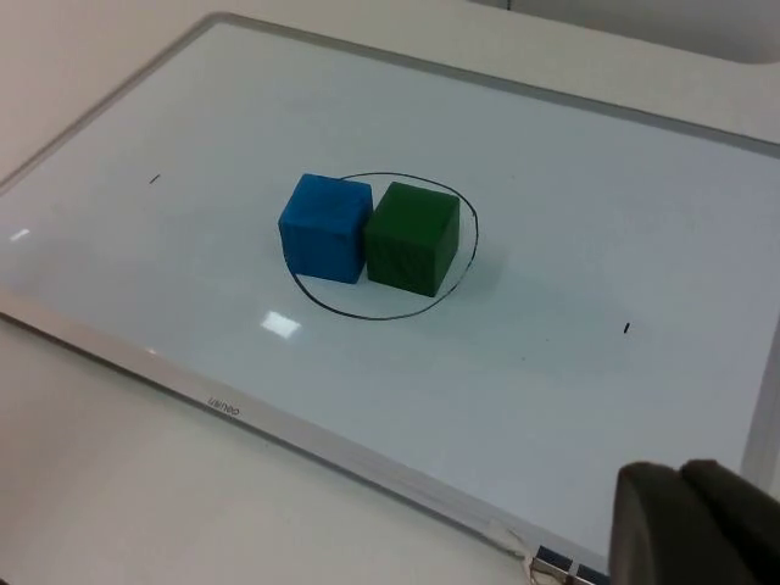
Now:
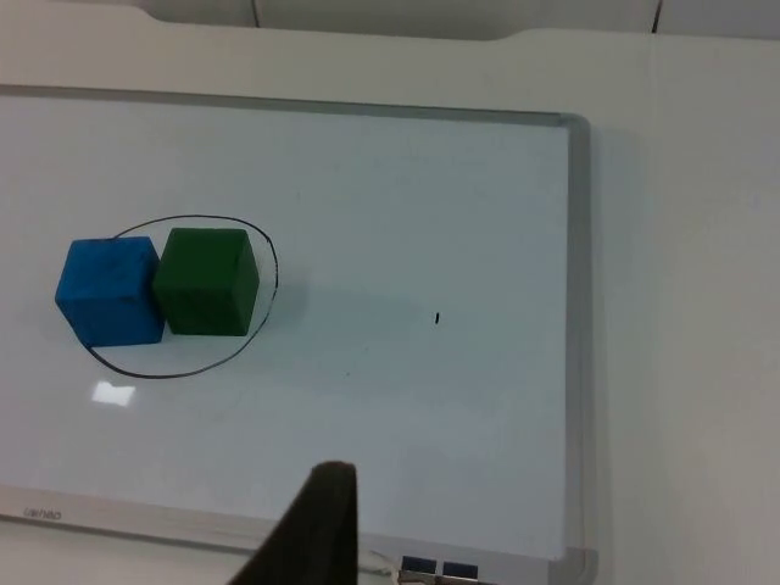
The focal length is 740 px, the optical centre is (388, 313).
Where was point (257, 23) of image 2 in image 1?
[509, 7]
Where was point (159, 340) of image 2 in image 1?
[355, 282]
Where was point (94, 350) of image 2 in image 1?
[297, 276]
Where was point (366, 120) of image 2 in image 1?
[598, 117]
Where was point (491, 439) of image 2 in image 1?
[656, 461]
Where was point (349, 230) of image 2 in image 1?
[555, 222]
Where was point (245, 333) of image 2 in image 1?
[434, 294]
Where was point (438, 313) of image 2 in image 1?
[628, 323]
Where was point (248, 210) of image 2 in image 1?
[461, 181]
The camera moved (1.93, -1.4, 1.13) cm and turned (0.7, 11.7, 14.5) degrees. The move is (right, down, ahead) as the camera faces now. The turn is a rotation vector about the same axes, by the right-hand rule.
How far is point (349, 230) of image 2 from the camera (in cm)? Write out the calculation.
Same point in image 1: (555, 222)
Lens distortion: small
With the camera's turn undone = (555, 222) rotated by (-0.7, -11.7, -14.5) degrees = (376, 214)
Parallax in x = 376 - 349 = 27 px
Pixels from centre = 376 - 388 = -12 px
Depth = (focal length × move right - pixels from centre × move ahead) / parallax = (740 × 1.93 - (-12) × 1.13) / 27 = (1428.2 - (-13.56)) / 27 = 1441.76 / 27 = 53.4 cm
